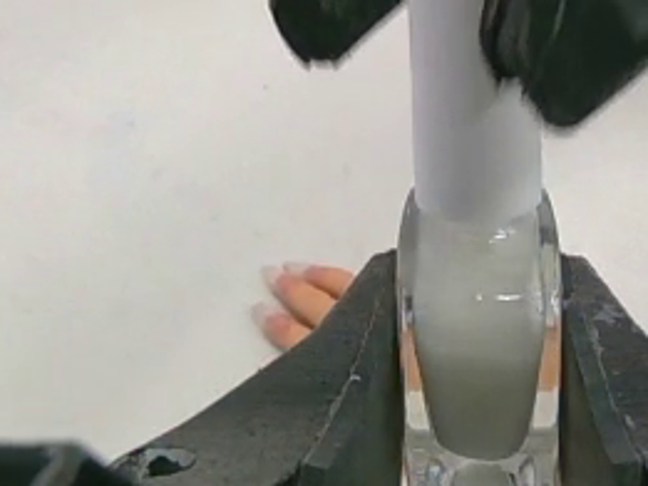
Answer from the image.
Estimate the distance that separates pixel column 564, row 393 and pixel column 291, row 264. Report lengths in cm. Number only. 38.2
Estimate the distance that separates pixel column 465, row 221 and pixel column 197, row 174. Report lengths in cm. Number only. 41.7
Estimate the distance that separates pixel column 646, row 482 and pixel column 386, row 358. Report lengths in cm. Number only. 4.6
